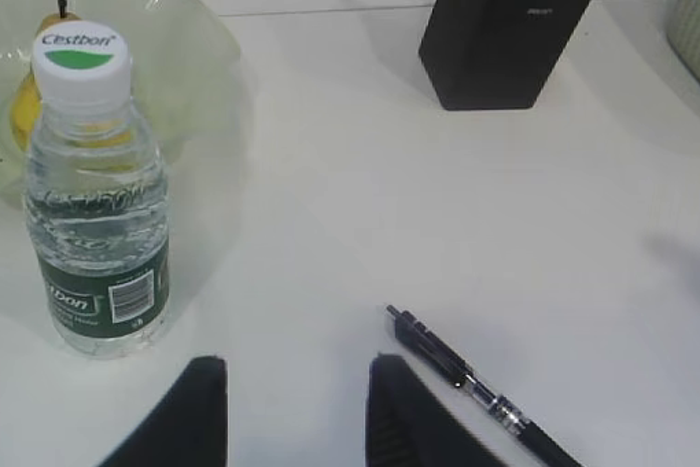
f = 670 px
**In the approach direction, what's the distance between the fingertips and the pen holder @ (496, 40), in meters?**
About 0.374 meters

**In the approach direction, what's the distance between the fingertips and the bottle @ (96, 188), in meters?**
About 0.142 meters

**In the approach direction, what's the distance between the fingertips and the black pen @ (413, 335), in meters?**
About 0.225 meters

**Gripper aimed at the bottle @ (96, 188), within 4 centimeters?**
Nope

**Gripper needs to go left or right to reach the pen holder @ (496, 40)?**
Right

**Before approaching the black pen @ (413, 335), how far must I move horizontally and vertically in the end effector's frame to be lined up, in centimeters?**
6.7 centimeters right / 11.6 centimeters down

